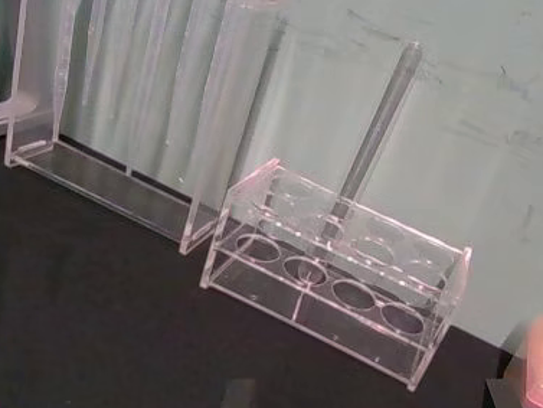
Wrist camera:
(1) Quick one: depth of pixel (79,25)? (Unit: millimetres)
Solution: 441 millimetres.
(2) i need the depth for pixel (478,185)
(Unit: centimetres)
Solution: 37.9 centimetres.
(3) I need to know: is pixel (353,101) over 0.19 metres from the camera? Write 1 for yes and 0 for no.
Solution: 1
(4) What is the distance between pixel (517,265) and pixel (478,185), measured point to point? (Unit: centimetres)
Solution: 6.6 centimetres.
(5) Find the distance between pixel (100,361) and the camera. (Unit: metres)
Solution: 0.303 metres.
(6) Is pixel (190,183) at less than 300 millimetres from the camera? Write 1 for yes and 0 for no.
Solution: 0
